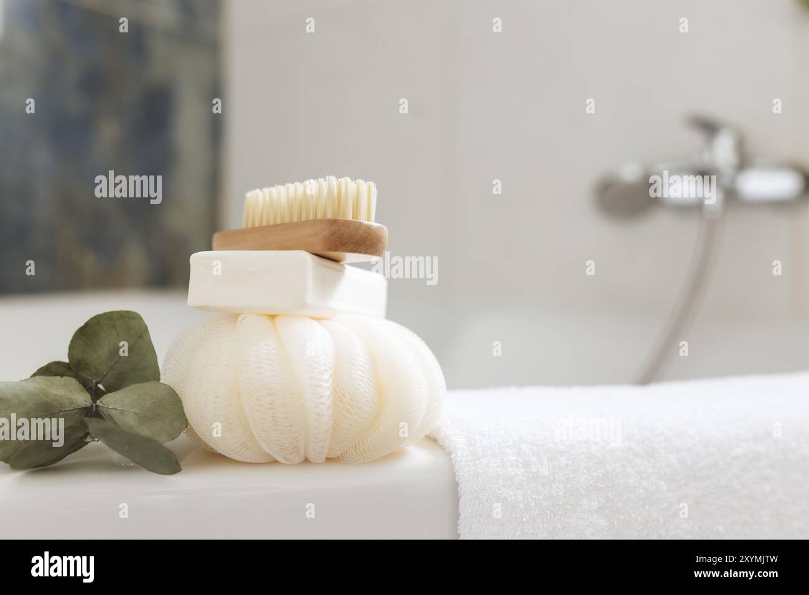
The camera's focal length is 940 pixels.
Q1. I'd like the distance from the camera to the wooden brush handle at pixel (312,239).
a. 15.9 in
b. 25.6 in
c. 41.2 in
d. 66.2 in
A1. a

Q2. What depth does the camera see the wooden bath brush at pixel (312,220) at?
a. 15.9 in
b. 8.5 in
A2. a

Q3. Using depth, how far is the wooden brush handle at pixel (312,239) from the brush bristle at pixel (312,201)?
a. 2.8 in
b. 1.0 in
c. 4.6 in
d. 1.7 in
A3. d

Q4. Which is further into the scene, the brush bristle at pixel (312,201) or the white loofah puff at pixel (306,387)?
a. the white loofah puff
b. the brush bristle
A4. b

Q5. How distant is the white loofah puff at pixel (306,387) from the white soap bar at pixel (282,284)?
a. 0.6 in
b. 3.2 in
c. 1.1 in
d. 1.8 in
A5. d

